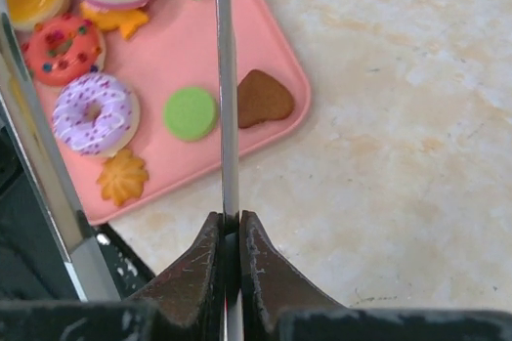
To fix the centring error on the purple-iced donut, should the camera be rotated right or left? Left
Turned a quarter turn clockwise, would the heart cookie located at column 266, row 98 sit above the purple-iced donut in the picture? No
